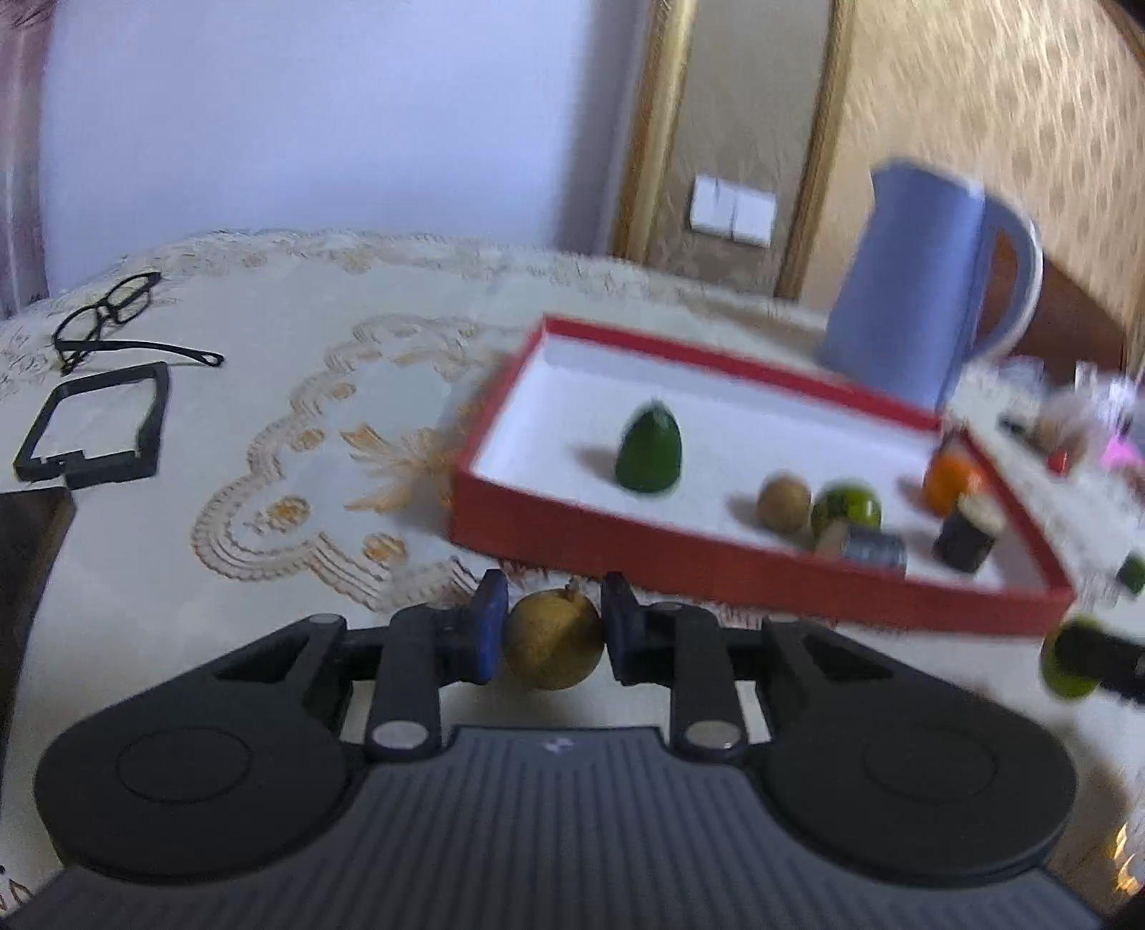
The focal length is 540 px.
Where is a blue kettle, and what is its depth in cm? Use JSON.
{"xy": [904, 317], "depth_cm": 39.5}
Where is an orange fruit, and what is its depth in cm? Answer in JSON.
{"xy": [952, 476], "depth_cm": 25.6}
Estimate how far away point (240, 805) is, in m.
0.042
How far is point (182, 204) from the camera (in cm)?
73.3
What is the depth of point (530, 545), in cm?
18.6
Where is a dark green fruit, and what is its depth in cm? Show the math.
Pixel: (650, 456)
Opposite edges: (640, 492), (666, 408)
Size in pixels = sqrt((666 - 640)^2 + (492 - 408)^2) = 88 px
Actual size ≈ 3.9 cm
Depth = focal length * actual size / size in pixels = 540 * 3.9 / 88 = 23.9 cm
